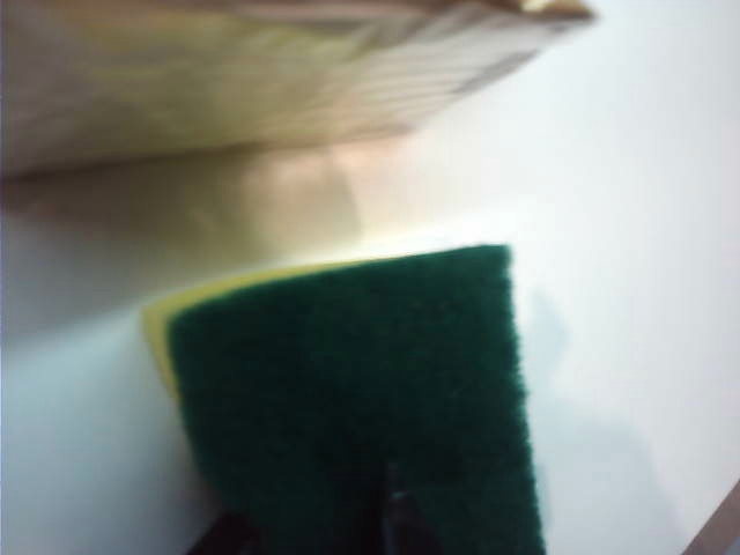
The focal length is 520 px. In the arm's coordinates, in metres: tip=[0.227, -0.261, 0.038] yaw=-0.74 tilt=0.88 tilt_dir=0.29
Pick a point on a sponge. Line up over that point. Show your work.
Sponge: pixel (315, 376)
Where the gripper would land: (328, 489)
Offset right in the image ≈ -0.008 m
Offset up in the image ≈ 0.020 m
Image right, in the arm's axes = (cos(yaw), sin(yaw)) = (cos(-0.74), sin(-0.74)) = (0.738, -0.674)
Image up, in the arm's axes = (-sin(yaw), cos(yaw)) = (0.674, 0.738)
Move = offset right * image right + offset up * image up = -0.008 * (0.738, -0.674) + 0.020 * (0.674, 0.738) = (0.008, 0.020) m
Goal = tip + move = (0.227, -0.261) + (0.008, 0.020) = (0.235, -0.241) m
Length of the move = sqrt(0.008^2 + 0.020^2) = 0.022 m
Lined up already (within 0.02 m)? 0.022 >= 0.02, so no
